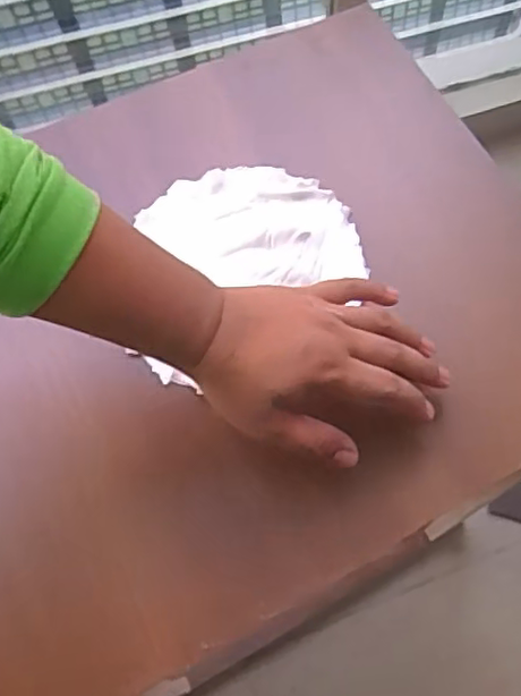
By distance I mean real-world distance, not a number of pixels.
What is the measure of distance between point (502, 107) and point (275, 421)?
107.6cm

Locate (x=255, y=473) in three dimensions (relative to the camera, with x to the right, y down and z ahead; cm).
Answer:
(-0.1, 7.8, 46.3)

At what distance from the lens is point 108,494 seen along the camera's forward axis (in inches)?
18.44

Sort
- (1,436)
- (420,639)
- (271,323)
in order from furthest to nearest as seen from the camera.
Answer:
(420,639) > (1,436) > (271,323)

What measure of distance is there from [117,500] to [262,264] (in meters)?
0.185

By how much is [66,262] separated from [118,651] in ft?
0.751

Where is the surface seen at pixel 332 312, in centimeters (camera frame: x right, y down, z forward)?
(4.6, -2.4, 42.2)

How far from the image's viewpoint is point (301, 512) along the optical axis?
0.453 m

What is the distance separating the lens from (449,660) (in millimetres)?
1020

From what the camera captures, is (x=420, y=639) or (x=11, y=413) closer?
(x=11, y=413)

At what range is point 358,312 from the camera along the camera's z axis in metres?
0.427

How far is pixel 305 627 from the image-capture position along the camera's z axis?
1.040 metres

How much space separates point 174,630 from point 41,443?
15.6 centimetres

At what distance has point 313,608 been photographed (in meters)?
1.039

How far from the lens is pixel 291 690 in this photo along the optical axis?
3.367 ft

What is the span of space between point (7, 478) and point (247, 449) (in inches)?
6.46

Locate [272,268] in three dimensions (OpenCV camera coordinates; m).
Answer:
(0.011, -0.061, 0.501)

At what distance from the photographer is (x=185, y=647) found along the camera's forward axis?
1.407 feet

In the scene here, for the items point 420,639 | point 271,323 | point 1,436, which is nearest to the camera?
point 271,323

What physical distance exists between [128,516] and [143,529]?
13 millimetres

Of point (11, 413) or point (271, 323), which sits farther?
point (11, 413)

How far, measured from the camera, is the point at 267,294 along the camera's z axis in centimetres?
43.6
